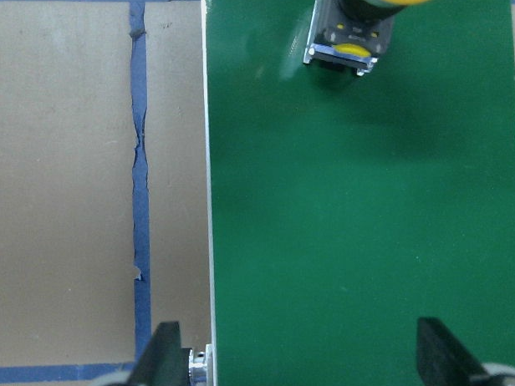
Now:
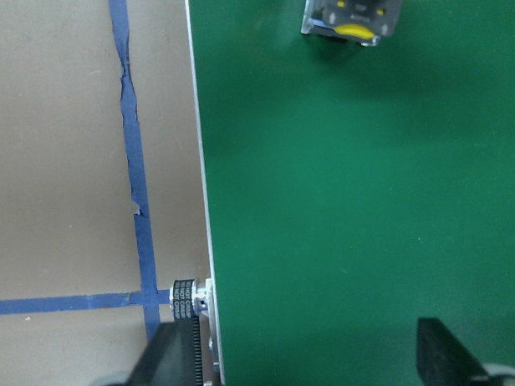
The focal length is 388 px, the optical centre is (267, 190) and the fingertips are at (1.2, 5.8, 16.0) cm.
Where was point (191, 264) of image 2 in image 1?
[188, 333]
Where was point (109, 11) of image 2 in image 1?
[130, 89]
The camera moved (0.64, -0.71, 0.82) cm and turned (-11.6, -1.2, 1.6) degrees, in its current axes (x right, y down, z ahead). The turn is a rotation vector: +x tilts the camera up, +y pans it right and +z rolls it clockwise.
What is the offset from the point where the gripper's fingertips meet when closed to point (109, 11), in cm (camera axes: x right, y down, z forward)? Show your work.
In image 1: (130, 89)
Lens distortion: small
With the camera's turn undone = (130, 89) rotated by (11.6, 1.2, -1.6) degrees = (125, 5)
Parallax in x = 125 - 109 = 16 px
Pixels from centre = 125 - 267 = -142 px
Depth = (focal length × move right - pixels from centre × move ahead) / parallax = (388 × 0.64 - (-142) × 0.82) / 16 = (248.32 - (-116.44)) / 16 = 364.76 / 16 = 22.8 cm
Right of the camera = (x - centre x) × depth / focal length = (109 - 267) × 22.8 / 388 = -9.3 cm
Down from the camera = (y - centre y) × depth / focal length = (11 - 190) × 22.8 / 388 = -10.5 cm
Offset = (right, down, depth) - fingertips = (-9.3, -10.5, 22.8) - (1.2, 5.8, 16.0) = (-10.5, -16.3, 6.8) cm
Is that point where the fingertips would close? no
